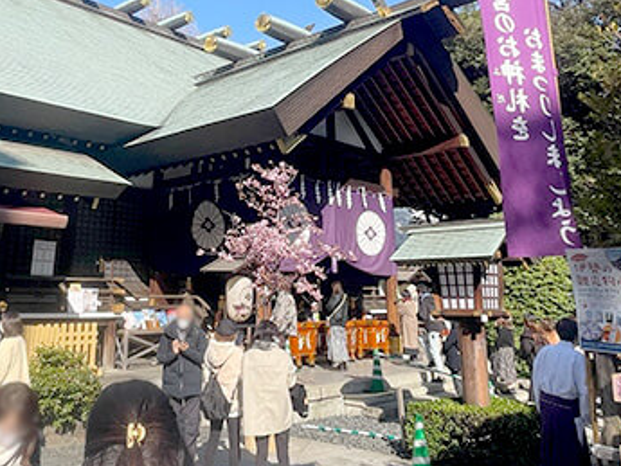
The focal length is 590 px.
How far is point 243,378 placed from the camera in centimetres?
633

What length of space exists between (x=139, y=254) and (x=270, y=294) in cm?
349

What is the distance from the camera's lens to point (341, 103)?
11824mm

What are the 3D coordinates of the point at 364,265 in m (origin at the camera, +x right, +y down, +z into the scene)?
(1.08, 0.65, 12.93)

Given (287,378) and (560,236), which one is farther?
(287,378)

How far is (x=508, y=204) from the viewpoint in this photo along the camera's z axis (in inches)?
199

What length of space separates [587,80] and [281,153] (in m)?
12.0

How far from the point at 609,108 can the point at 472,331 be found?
5911 mm

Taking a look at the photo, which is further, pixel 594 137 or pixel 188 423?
pixel 188 423

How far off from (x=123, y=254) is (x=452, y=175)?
26.7ft

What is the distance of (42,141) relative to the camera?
11884 millimetres

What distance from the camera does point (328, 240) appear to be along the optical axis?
12.2 metres

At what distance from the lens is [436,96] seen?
43.9ft

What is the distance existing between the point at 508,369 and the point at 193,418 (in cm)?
899

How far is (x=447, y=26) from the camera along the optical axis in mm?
12443

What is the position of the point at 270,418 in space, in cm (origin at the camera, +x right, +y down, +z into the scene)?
(-45, 192, 632)

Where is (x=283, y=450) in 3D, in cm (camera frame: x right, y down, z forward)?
(-32, 223, 630)

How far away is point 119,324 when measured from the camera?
10.8m

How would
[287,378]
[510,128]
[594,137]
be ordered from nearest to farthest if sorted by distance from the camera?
[594,137], [510,128], [287,378]

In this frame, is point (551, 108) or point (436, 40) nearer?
point (551, 108)

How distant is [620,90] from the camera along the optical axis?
4419mm

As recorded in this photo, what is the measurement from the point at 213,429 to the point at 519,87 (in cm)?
464

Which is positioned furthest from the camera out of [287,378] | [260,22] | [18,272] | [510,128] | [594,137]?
[260,22]
